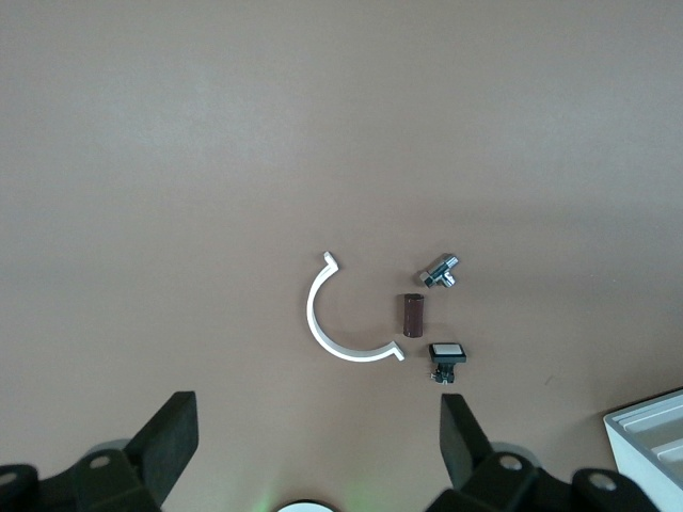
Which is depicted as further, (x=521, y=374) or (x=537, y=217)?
(x=521, y=374)

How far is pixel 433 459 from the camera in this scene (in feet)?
2.280

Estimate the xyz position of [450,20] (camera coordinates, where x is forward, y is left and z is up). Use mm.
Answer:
(541, -140, 317)

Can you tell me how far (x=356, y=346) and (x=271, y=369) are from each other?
0.465 ft

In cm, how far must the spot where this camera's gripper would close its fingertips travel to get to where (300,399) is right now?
53.5

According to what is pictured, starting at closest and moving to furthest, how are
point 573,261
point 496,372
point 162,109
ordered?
point 162,109
point 573,261
point 496,372

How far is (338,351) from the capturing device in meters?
0.631

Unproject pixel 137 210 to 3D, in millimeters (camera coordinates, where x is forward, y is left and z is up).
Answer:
(601, 304, 73)

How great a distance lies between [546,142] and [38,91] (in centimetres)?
70.7

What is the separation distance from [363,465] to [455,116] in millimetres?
574

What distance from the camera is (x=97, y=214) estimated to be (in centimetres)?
60.3

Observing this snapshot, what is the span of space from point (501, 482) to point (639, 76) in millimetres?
657

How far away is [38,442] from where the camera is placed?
0.690 m

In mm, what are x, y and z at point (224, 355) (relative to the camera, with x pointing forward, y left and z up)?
(653, 190, -151)

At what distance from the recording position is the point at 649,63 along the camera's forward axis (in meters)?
0.552

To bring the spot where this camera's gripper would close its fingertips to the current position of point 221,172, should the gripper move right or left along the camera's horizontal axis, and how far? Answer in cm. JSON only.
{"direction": "left", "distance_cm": 16.5}

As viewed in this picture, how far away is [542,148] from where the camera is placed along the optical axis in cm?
57.8

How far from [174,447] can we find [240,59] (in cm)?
54.3

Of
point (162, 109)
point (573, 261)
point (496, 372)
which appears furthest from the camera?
point (496, 372)

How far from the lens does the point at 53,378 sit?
2.177 feet

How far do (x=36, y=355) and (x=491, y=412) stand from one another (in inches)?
29.08

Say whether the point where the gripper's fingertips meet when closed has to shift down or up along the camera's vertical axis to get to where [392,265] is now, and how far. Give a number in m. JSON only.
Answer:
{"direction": "up", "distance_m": 0.056}

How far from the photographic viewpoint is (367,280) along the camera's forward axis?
62.3cm

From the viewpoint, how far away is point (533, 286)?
0.624 metres

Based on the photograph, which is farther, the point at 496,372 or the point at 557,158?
the point at 496,372

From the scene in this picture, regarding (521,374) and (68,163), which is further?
(521,374)

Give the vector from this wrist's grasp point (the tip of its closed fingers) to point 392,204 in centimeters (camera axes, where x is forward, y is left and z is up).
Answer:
(43.3, -7.8, 14.3)
